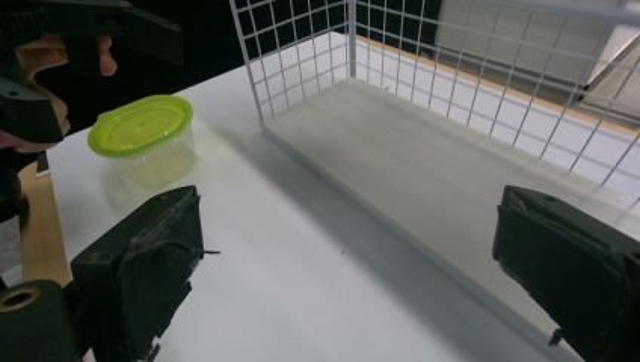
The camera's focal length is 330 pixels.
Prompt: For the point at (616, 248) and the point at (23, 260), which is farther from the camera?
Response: The point at (23, 260).

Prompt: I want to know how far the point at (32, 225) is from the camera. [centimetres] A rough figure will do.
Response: Roughly 35 cm.

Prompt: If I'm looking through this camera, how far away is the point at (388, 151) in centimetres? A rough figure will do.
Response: Roughly 33 cm.

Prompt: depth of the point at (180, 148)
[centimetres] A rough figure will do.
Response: Roughly 34 cm.

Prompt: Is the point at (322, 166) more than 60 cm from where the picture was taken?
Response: Nope.

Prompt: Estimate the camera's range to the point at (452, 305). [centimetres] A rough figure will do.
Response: Roughly 23 cm.

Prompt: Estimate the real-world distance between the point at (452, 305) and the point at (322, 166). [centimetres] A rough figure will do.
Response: Roughly 17 cm.

